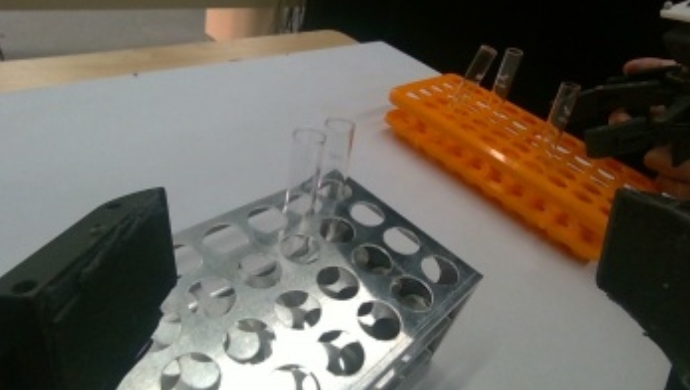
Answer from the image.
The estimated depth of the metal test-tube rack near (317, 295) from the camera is 18 cm.
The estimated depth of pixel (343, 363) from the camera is 16 cm.
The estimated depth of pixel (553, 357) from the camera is 28 cm.
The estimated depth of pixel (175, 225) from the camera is 29 cm.
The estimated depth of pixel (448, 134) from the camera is 40 cm.
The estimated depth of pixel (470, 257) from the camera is 33 cm.
